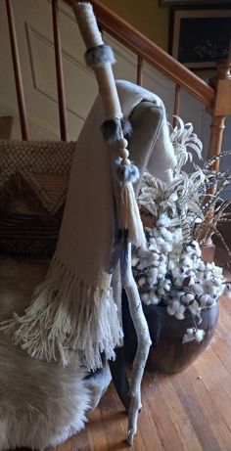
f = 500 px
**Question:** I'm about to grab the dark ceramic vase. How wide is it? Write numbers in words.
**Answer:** thirty-two centimetres

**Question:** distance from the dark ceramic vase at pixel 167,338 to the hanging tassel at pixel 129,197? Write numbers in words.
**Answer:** seventy centimetres

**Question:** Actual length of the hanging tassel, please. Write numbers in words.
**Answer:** thirty centimetres

